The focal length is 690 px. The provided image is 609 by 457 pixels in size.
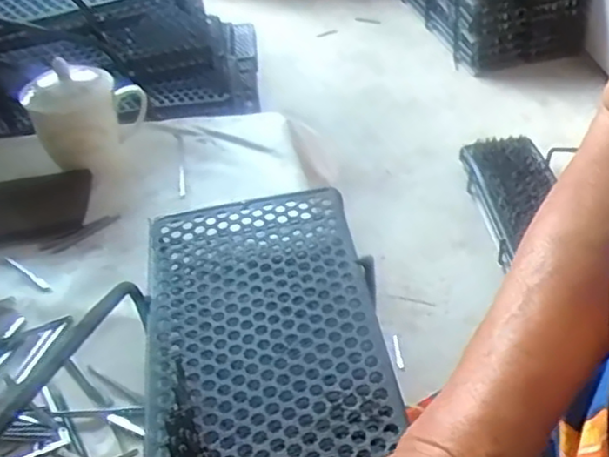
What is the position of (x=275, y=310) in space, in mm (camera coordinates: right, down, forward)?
(-19, 54, 452)

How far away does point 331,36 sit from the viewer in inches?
90.11

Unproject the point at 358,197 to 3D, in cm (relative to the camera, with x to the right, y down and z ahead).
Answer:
(11.9, -7.0, 153.7)

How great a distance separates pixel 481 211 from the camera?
144.6 cm

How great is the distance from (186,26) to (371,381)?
0.56 m

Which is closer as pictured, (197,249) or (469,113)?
(197,249)

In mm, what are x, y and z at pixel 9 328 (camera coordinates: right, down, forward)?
(-233, 79, 546)

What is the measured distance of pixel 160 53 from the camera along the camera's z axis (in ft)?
2.70

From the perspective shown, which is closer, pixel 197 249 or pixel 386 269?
pixel 197 249

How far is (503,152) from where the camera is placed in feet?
4.78

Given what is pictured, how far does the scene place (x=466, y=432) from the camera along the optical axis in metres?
0.28

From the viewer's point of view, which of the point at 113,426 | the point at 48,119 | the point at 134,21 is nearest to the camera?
the point at 113,426

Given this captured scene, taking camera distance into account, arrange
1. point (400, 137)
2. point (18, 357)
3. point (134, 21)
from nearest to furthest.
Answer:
point (18, 357)
point (134, 21)
point (400, 137)

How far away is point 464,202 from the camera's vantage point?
1.48m

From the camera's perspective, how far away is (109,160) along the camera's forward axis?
0.69 metres

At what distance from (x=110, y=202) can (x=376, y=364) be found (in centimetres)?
36.2

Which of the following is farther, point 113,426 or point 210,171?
point 210,171

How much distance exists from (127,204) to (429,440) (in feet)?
1.48

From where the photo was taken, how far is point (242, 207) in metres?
0.53

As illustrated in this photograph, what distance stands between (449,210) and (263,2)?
1.43 m

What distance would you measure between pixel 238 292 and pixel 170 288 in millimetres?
49

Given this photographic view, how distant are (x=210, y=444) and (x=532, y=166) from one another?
1.19 m

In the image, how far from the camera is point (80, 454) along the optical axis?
0.46 metres
